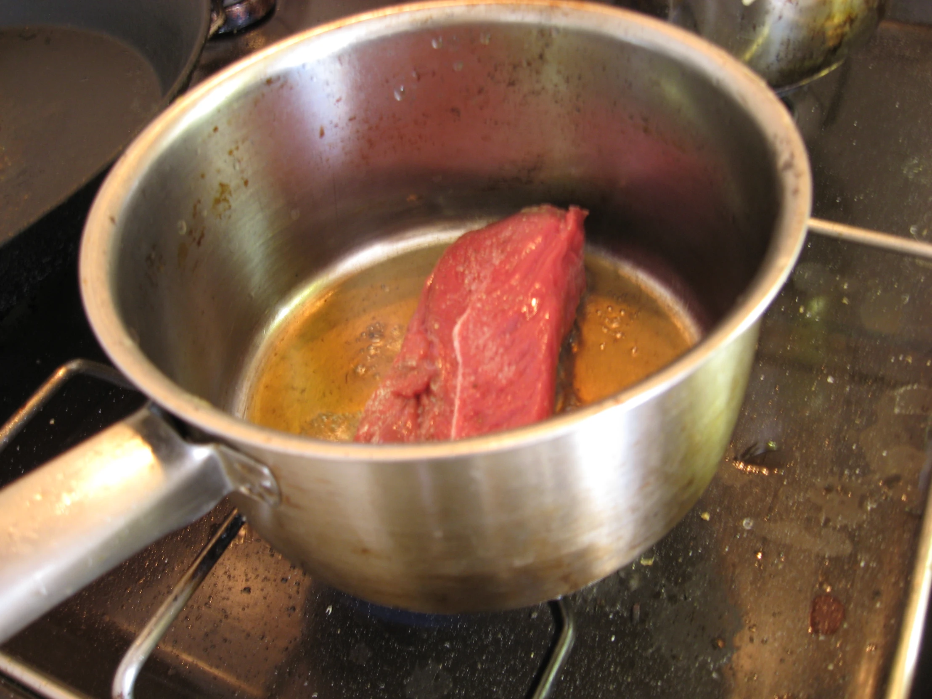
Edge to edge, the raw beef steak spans 53 mm.
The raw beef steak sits 310 mm from the camera.
